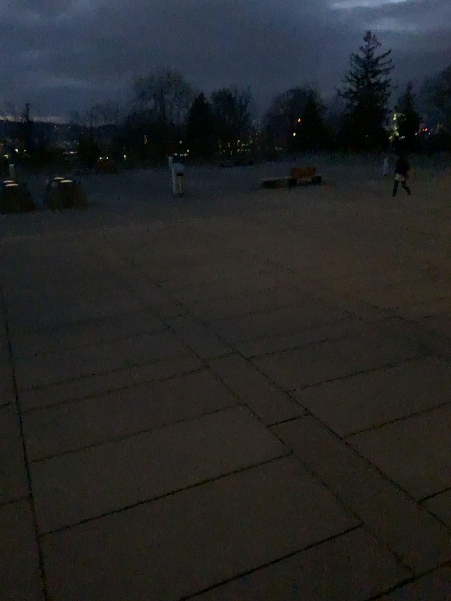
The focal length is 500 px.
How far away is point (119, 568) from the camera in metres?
2.57

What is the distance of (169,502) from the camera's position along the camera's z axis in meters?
3.00

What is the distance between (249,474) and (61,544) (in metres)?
1.18

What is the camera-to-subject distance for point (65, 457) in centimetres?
343

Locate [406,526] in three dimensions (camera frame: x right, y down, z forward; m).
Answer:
(1.01, 1.28, 2.77)

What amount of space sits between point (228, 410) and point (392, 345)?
6.31 ft

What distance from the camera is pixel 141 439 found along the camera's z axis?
363 centimetres

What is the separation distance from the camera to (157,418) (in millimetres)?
3908

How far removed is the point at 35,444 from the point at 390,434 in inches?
100

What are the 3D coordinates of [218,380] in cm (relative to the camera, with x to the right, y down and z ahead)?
(-5, 78, 449)

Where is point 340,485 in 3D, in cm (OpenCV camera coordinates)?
(72, 119, 310)

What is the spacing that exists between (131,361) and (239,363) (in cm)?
106

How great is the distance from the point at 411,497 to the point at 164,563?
1482mm

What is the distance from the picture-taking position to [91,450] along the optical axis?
350cm

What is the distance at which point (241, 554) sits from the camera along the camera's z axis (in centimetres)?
263

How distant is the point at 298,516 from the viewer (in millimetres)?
2865

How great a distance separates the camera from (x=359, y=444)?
3502 millimetres
